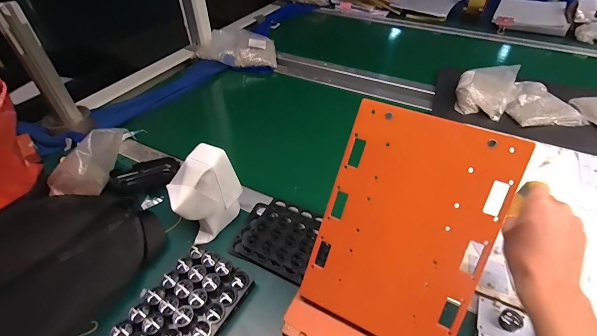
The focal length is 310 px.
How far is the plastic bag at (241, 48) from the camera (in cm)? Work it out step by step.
Opposite edges: (196, 50), (275, 52)
Real size: about 23.7 cm
Size in the image = sqrt((275 - 196)^2 + (52 - 50)^2) = 79 px
Distance = focal length * real size / size in the image = 310 * 23.7 / 79 = 93.0 cm
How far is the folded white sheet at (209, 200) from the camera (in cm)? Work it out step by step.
Opposite edges: (185, 158), (228, 225)
Real size: about 11.4 cm
Size in the image = sqrt((228 - 185)^2 + (225 - 158)^2) = 80 px
Distance = focal length * real size / size in the image = 310 * 11.4 / 80 = 44.2 cm
